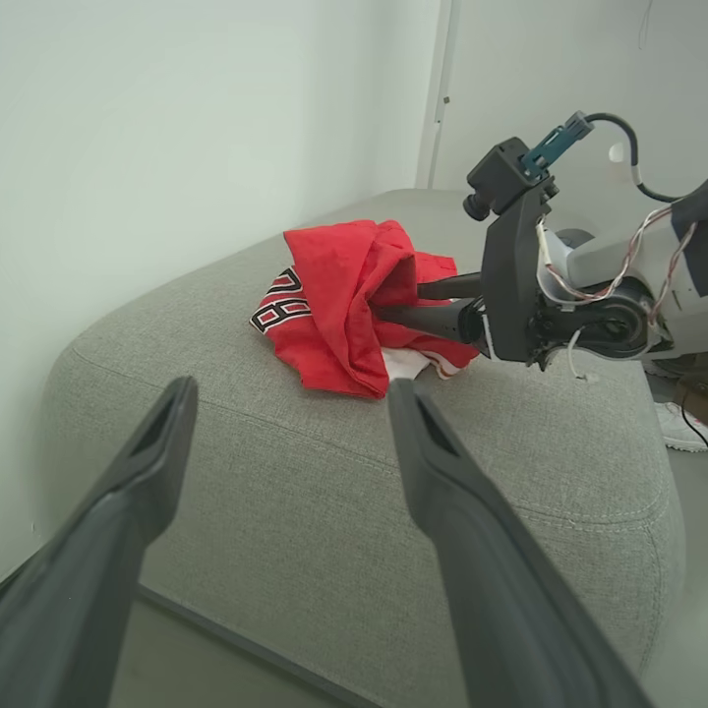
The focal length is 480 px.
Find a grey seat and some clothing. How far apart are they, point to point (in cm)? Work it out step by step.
Grey seat: pixel (293, 557), depth ≈ 36.0 cm
Clothing: pixel (358, 271), depth ≈ 34.4 cm
Gap in the image plane ≈ 21.7 cm
Depth gap = 36.0 − 34.4 = 1.6 cm
Total distance = √(gap in the image plane² + depth gap²) = √(21.7² + 1.6²) = 21.8 cm
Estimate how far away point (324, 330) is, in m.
0.36
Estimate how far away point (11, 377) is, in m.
0.47
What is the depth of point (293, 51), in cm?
71.4
